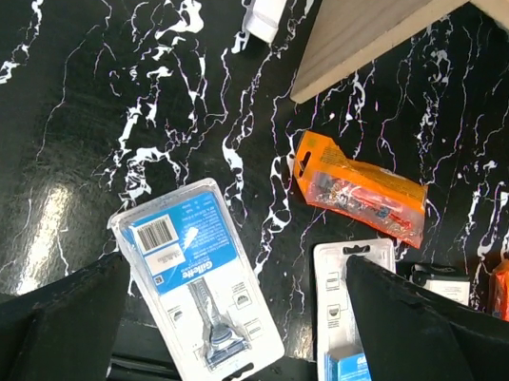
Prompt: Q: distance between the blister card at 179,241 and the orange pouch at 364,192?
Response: Taking depth into account, the blister card at 179,241 and the orange pouch at 364,192 are 0.193 m apart.

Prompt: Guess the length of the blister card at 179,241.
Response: Taking its longest dimension, the blister card at 179,241 measures about 0.196 m.

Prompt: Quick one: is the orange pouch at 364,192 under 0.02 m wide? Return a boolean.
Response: false

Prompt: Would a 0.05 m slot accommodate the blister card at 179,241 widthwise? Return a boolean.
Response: false

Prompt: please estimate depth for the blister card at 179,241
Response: The estimated depth of the blister card at 179,241 from the camera is 0.330 m.

